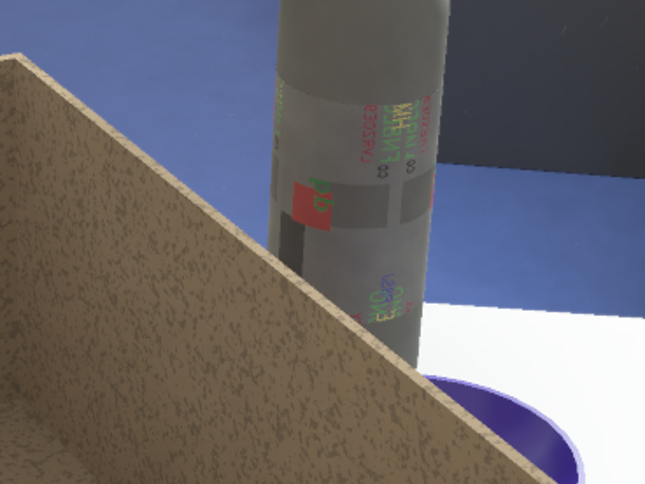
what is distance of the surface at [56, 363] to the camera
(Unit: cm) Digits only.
95.1
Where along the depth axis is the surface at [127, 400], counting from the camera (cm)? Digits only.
89.7
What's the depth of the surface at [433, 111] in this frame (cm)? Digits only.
97.6
